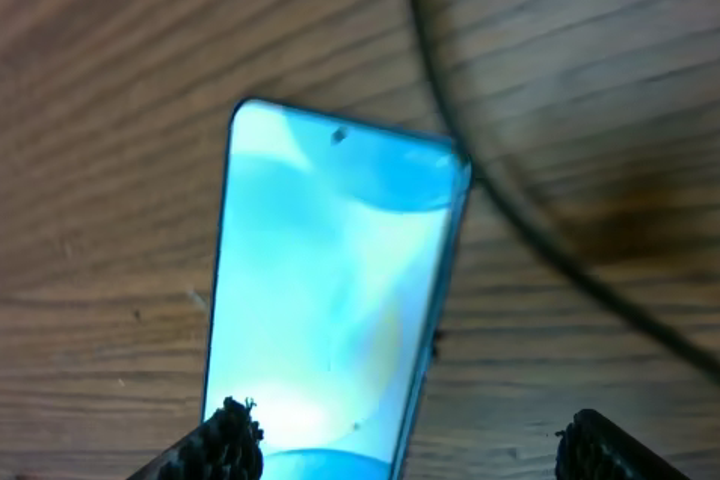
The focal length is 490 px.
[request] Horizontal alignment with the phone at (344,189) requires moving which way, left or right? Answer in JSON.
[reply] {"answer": "left"}
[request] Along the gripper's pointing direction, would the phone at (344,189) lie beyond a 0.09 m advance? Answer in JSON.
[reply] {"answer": false}
